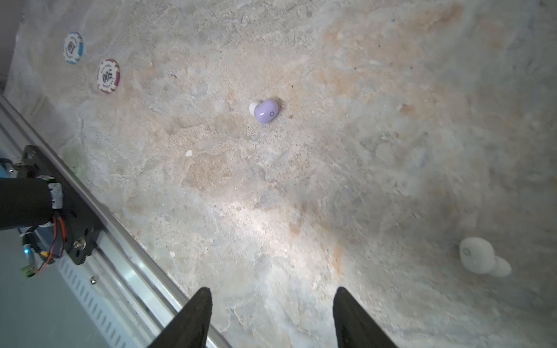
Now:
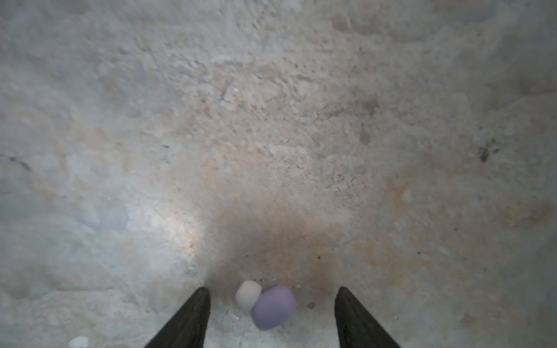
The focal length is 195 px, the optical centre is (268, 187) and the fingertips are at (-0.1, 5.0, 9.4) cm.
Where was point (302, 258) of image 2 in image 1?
[283, 89]
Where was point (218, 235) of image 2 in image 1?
[242, 86]
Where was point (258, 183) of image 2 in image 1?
[258, 55]
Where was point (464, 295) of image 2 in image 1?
[398, 90]
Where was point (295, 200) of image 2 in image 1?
[276, 58]
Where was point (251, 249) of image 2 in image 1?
[257, 90]
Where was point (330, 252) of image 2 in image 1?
[298, 82]
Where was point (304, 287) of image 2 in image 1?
[286, 106]
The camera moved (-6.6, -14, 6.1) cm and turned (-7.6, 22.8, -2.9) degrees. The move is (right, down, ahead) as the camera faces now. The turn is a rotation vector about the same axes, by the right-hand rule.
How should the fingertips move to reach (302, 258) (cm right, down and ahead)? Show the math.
Same point in image 1: (283, 89)
Lens distortion: small, but non-square pixels can throw off triangulation
Estimated depth ≈ 9.7 cm
Right of the camera ≈ 1.7 cm
Down from the camera ≈ 3.3 cm
Offset = (right, down, depth) − fingertips = (1.7, 3.3, 9.7) − (-0.1, 5.0, 9.4) = (1.8, -1.7, 0.3) cm
Between the fingers? maybe
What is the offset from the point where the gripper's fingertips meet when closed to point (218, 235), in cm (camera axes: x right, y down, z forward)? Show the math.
Same point in image 1: (242, 86)
Lens distortion: small, but non-square pixels can throw off triangulation
Estimated depth ≈ 9.3 cm
Right of the camera ≈ -2.4 cm
Down from the camera ≈ 2.1 cm
Offset = (right, down, depth) − fingertips = (-2.4, 2.1, 9.3) − (-0.1, 5.0, 9.4) = (-2.3, -2.9, -0.1) cm
Between the fingers? no
